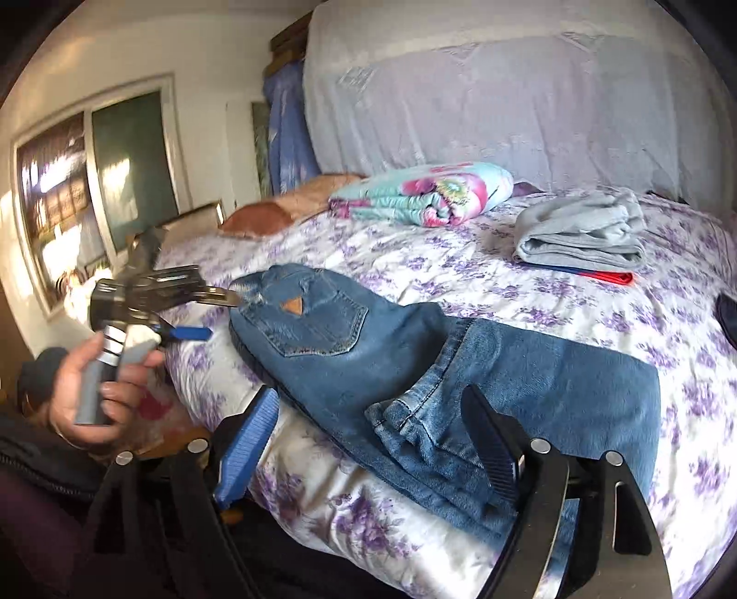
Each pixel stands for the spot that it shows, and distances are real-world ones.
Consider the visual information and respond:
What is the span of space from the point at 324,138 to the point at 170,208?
1.06 meters

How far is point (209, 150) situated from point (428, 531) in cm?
191.3

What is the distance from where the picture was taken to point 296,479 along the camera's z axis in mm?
177

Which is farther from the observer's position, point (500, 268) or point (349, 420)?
point (500, 268)

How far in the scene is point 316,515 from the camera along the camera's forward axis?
0.512ft

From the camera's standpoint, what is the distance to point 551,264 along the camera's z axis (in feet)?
1.25

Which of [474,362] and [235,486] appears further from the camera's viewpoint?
[474,362]

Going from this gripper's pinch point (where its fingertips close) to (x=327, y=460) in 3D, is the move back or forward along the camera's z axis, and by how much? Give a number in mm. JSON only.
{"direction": "forward", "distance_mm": 52}

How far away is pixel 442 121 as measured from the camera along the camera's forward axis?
2.671ft

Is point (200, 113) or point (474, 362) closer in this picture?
point (474, 362)

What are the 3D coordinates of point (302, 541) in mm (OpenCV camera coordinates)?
(-55, 185, 172)

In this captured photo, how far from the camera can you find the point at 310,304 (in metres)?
0.31

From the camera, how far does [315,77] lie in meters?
0.93

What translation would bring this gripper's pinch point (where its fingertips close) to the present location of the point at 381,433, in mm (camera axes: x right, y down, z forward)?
(6, 38, 37)

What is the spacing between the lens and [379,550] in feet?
0.41

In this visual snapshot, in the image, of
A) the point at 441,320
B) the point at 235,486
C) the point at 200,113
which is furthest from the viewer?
the point at 200,113

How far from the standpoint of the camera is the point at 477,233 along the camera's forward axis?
0.57 meters

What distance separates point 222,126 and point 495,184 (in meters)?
1.60

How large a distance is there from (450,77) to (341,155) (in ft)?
1.97

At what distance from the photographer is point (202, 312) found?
374 mm

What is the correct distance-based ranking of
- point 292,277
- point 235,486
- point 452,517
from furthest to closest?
point 292,277 > point 452,517 > point 235,486

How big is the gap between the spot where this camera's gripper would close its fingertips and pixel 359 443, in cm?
6.6

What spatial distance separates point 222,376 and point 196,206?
1.62 meters

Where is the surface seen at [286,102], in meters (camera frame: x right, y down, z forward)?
(-0.481, -1.217, 1.244)

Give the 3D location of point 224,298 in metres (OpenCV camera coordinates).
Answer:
(-0.149, -0.016, 0.262)

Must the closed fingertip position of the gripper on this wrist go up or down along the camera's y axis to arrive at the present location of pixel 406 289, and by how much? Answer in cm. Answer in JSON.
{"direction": "up", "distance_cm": 7.1}

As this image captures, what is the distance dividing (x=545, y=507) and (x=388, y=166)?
120.0cm
